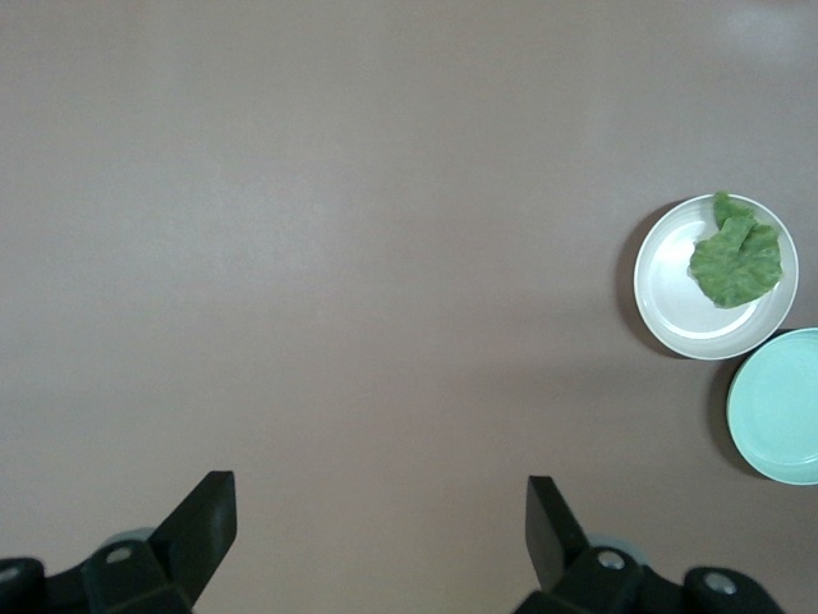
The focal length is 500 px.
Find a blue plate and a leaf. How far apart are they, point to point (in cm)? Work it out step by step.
Blue plate: at (773, 390), depth ≈ 61.3 cm
Leaf: at (736, 262), depth ≈ 58.9 cm
Gap in the image plane ≈ 16.9 cm
Depth gap = 61.3 − 58.9 = 2.4 cm
Straight-line distance = √(gap in the image plane² + depth gap²) = √(16.9² + 2.4²) = 17.1 cm
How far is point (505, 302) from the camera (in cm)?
61.4
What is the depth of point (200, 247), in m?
0.606
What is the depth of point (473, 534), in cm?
64.2
